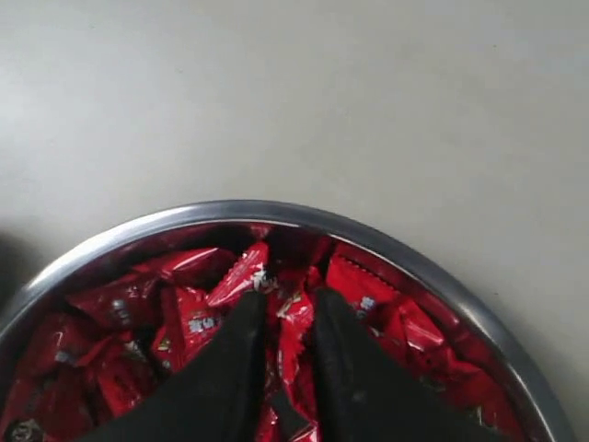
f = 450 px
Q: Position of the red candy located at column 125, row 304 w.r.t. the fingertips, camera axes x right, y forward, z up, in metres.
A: -0.064, 0.055, -0.007
